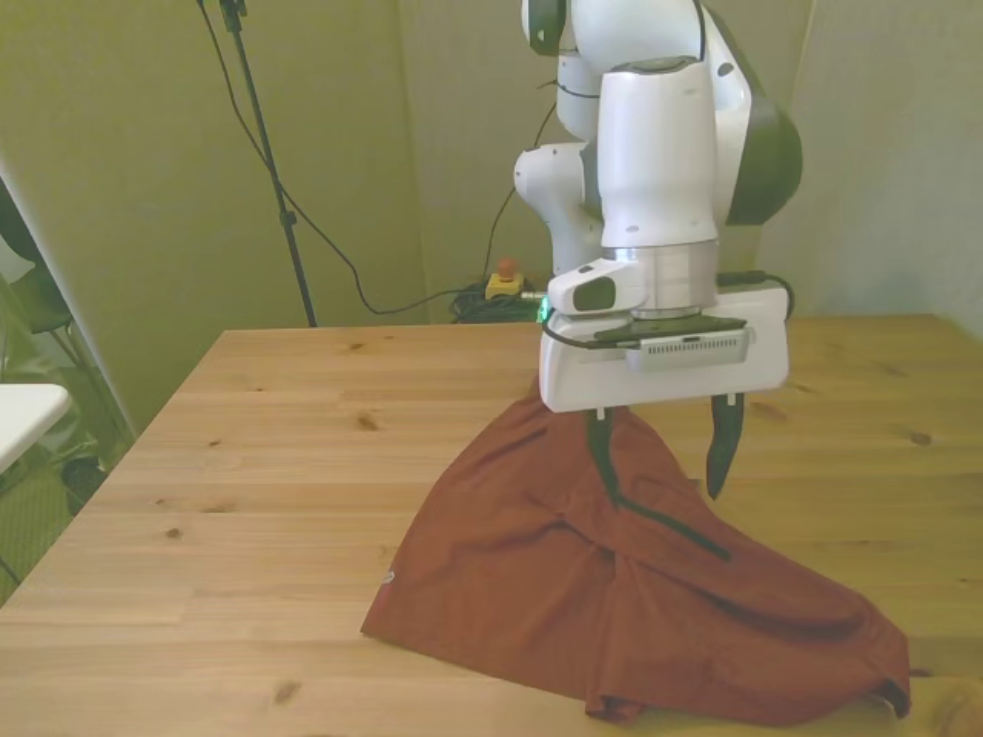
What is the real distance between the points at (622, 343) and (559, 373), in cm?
5.5
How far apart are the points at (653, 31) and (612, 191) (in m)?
0.260
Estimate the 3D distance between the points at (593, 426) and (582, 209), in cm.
18.2
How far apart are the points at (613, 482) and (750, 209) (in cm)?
25.4
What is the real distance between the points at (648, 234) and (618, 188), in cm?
4.0
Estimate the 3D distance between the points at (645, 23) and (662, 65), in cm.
22.0
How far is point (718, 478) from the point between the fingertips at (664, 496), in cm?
4.8
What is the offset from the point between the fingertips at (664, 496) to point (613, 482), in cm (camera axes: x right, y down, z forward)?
-4.8, -1.5, -1.8
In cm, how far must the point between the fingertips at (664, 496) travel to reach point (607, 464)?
6.6
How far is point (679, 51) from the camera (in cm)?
58.0
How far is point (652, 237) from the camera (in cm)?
42.3
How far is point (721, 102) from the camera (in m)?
0.536
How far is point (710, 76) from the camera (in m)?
0.549
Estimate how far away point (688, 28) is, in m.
0.568
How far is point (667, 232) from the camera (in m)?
0.421
